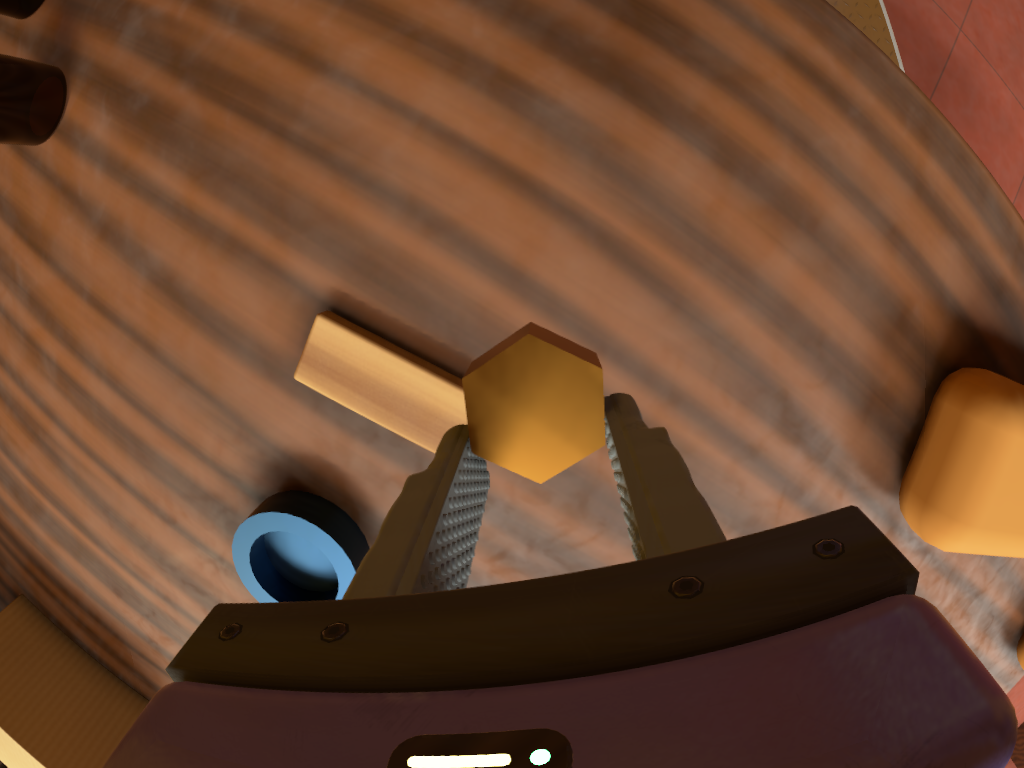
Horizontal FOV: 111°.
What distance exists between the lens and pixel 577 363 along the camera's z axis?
0.521 ft

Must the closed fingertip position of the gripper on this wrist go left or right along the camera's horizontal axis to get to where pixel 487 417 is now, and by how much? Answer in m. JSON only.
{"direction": "left", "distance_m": 0.019}

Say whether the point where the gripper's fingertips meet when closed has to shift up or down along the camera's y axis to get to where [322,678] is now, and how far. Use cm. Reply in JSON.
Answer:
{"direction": "down", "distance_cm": 1.9}

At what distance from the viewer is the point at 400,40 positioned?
284 millimetres

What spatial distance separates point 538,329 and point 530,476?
0.05 meters

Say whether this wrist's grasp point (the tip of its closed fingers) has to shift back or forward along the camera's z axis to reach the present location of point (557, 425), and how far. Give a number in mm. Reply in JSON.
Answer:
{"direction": "back", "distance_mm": 20}

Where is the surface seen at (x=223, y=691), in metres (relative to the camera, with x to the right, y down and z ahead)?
(-0.040, 0.043, 0.057)

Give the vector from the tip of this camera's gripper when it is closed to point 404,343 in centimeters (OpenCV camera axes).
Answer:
(-8.2, -4.7, 15.5)

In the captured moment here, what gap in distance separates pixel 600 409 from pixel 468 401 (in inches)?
1.63

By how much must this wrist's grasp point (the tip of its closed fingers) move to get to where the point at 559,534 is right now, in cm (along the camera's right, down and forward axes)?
(2.4, 9.0, 18.8)

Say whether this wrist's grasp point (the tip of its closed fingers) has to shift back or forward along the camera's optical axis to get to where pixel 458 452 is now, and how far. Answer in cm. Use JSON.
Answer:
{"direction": "back", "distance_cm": 2.5}

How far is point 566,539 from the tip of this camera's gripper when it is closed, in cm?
21.3

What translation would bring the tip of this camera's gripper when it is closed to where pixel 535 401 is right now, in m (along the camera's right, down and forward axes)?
(-0.004, -0.015, -0.021)

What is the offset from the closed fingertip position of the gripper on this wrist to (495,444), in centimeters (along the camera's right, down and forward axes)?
(-1.6, -0.1, -1.6)

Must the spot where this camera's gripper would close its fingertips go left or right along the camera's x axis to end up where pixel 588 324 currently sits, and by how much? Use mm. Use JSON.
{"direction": "right", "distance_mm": 37}

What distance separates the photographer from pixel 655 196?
0.30 meters

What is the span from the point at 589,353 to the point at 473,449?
49 millimetres

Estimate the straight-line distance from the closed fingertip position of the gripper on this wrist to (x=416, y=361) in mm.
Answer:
165

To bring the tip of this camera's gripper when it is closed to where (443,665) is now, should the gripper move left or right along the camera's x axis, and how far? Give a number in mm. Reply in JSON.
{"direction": "left", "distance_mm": 20}

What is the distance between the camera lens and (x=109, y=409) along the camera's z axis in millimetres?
369
